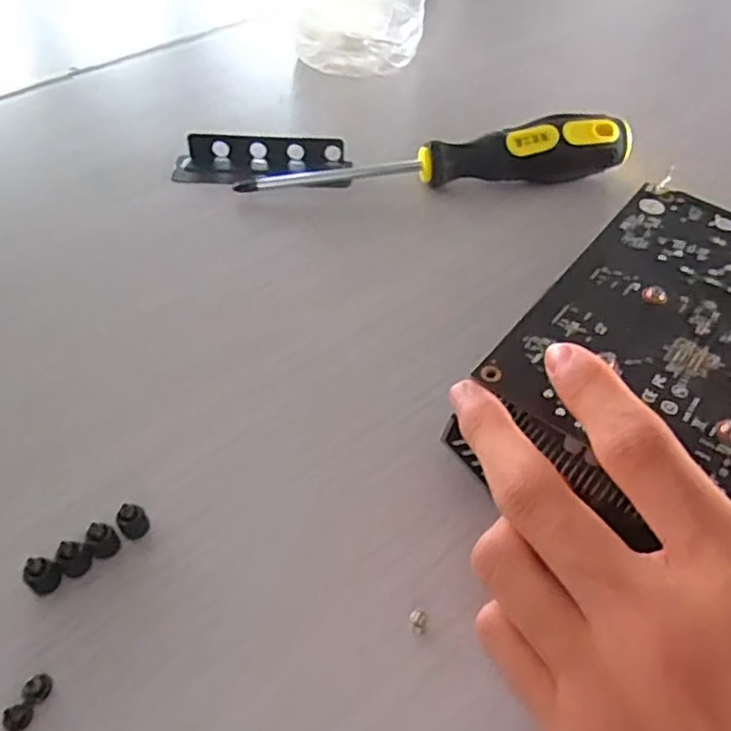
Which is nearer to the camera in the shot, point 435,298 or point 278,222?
point 435,298

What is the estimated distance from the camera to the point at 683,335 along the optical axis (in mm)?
233

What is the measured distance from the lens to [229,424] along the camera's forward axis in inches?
9.75

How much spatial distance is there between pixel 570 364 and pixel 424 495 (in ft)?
0.224

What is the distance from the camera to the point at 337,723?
0.184 meters

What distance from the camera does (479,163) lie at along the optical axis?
0.337 m

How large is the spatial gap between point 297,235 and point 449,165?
8.5 centimetres

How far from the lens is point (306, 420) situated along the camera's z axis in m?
0.249

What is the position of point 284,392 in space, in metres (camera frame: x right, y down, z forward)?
(-0.032, 0.011, 0.259)

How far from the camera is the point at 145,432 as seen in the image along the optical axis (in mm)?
244

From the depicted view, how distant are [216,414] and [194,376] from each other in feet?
0.070

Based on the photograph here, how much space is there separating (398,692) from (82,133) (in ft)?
1.134

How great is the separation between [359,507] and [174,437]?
0.074 metres

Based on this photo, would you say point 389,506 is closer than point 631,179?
Yes

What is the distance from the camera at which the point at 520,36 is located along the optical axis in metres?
0.474

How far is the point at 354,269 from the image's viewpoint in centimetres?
30.8

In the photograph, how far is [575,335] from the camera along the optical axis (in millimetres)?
232

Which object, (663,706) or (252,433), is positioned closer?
(663,706)

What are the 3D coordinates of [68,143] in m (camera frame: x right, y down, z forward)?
(-0.169, -0.127, 0.376)

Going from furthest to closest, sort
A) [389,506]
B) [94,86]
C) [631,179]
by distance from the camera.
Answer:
1. [94,86]
2. [631,179]
3. [389,506]

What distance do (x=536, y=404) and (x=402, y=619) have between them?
0.258 ft

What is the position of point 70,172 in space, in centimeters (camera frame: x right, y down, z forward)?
(-16.0, -10.5, 35.8)

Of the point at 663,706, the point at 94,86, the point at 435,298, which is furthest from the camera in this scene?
the point at 94,86
